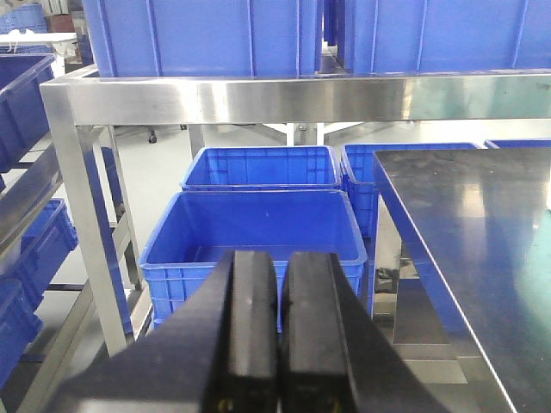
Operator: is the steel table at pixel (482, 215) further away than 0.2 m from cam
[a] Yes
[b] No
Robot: [a] Yes
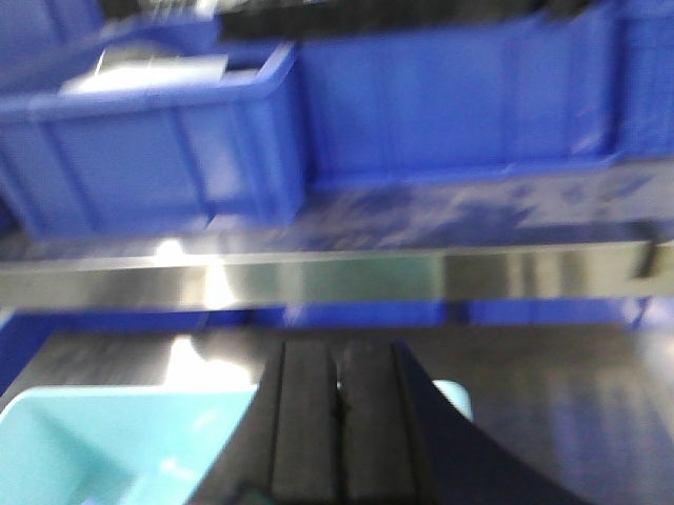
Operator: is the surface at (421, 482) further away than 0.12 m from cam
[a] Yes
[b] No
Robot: [b] No
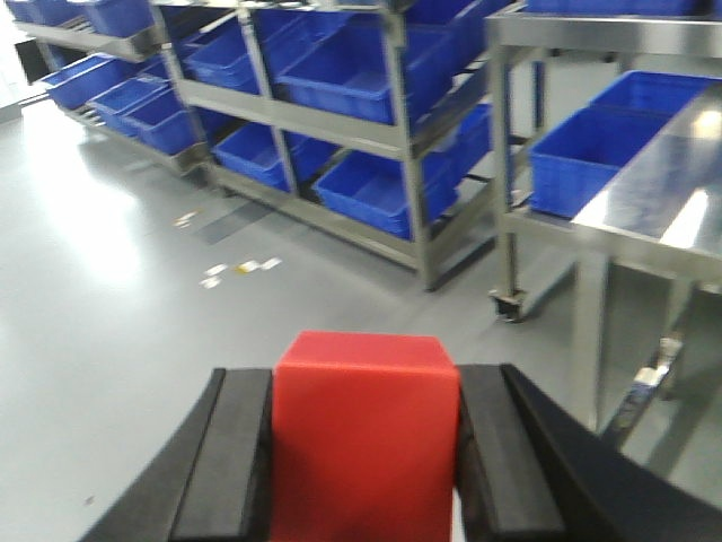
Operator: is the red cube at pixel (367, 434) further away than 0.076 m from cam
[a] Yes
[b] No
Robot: [a] Yes
